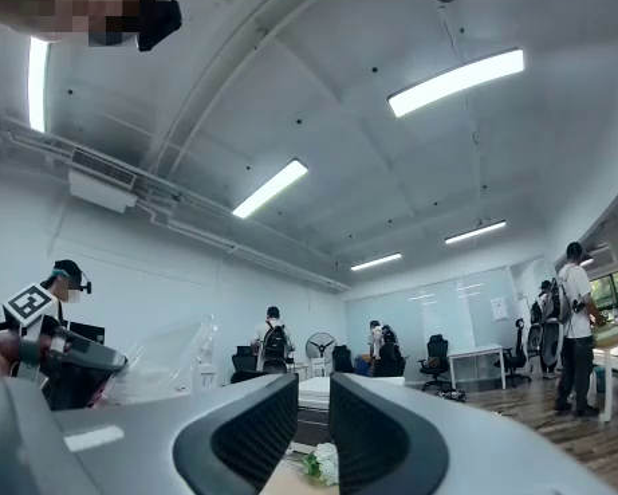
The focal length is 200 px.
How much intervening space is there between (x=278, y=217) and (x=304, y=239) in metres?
1.099

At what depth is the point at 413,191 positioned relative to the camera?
11.959 feet

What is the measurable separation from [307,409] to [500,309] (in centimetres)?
476.3

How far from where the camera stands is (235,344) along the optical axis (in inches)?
124.12

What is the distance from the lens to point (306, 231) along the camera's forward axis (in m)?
4.799

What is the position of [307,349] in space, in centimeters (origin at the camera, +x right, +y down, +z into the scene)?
(-4.0, 238.4, 437.0)

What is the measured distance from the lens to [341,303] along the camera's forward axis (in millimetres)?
5859

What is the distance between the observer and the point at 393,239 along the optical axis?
16.637 feet

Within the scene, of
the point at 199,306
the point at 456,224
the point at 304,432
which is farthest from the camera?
the point at 456,224

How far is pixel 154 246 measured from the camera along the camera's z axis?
2.822 m

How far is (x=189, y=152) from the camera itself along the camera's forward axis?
2464 millimetres

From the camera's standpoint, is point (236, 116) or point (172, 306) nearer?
point (236, 116)

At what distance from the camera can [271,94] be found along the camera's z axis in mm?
2063

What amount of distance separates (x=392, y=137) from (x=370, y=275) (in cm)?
378.0

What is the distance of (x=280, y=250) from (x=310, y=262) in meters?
0.974

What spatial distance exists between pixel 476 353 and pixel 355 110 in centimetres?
430.9

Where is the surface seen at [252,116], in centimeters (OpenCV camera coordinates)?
(-68.4, -162.5, 227.9)

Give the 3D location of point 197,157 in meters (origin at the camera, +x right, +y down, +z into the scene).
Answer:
(-1.609, -1.343, 2.693)

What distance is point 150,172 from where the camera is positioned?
2.335 m

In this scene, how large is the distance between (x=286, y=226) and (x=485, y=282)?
4.638 m

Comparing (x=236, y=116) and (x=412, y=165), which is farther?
(x=412, y=165)

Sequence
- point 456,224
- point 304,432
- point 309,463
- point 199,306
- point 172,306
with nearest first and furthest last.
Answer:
point 309,463, point 304,432, point 172,306, point 199,306, point 456,224

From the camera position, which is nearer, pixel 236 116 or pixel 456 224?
pixel 236 116
